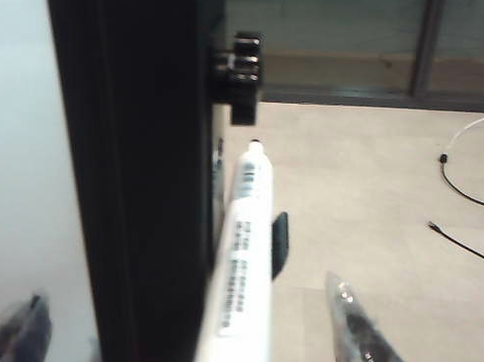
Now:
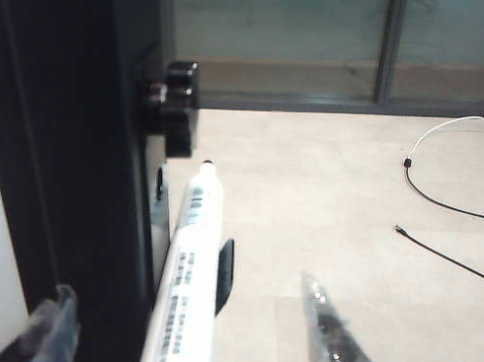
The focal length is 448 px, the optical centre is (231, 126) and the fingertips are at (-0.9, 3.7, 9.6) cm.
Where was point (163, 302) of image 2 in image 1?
[222, 265]
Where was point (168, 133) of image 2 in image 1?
[234, 101]
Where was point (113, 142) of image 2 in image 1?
[185, 107]
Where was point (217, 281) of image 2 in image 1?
[272, 250]
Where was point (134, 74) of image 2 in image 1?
[208, 41]
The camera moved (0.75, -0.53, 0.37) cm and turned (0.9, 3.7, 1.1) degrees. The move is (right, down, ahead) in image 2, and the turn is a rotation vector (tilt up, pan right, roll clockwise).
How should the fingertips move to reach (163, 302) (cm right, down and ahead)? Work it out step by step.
In image 1: (222, 265)
Lens distortion: small
Corrected for the turn = (222, 265) rotated by (-0.9, -3.7, -1.1) degrees = (196, 274)
Shift in x = 196 - 163 = 33 px
Pixels from centre = 196 - 231 = -35 px
Depth = (focal length · move right - pixels from centre · move ahead) / shift = (448 · 0.75 - (-35) · 0.37) / 33 = (336 - (-12.95)) / 33 = 348.95 / 33 = 10.6 cm
Right of the camera = (x - centre x) · depth / focal length = (163 - 231) · 10.6 / 448 = -1.6 cm
Down from the camera = (y - centre y) · depth / focal length = (302 - 126) · 10.6 / 448 = 4.2 cm
From the fingertips = (right, down, depth) - fingertips = (-1.6, 4.2, 10.6) - (-0.9, 3.7, 9.6) = (-0.7, 0.5, 1.0) cm
Between the fingers? maybe
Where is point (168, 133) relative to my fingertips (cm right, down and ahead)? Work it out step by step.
In image 1: (234, 101)
Lens distortion: small
Corrected for the turn = (234, 101) rotated by (-0.9, -3.7, -1.1) degrees = (205, 108)
Shift in x = 205 - 168 = 37 px
Pixels from centre = 205 - 231 = -26 px
Depth = (focal length · move right - pixels from centre · move ahead) / shift = (448 · 0.75 - (-26) · 0.37) / 37 = (336 - (-9.62)) / 37 = 345.62 / 37 = 9.3 cm
Right of the camera = (x - centre x) · depth / focal length = (168 - 231) · 9.3 / 448 = -1.3 cm
Down from the camera = (y - centre y) · depth / focal length = (133 - 126) · 9.3 / 448 = 0.1 cm
From the fingertips = (right, down, depth) - fingertips = (-1.3, 0.1, 9.3) - (-0.9, 3.7, 9.6) = (-0.4, -3.6, -0.3) cm
Between the fingers? no
